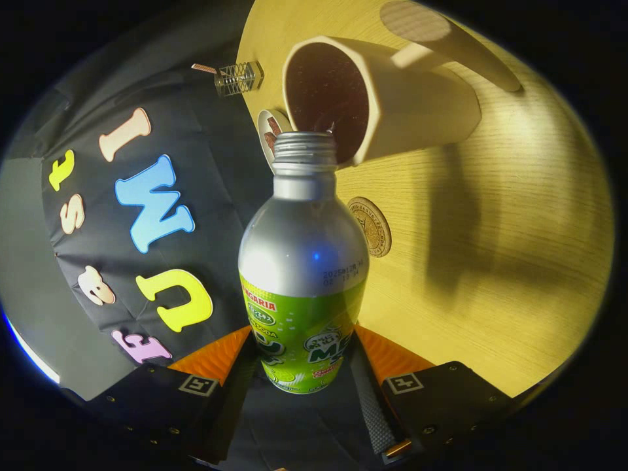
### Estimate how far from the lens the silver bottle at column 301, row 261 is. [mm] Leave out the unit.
78

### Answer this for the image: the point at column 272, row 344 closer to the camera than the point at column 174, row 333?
yes

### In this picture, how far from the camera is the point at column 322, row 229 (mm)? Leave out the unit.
82

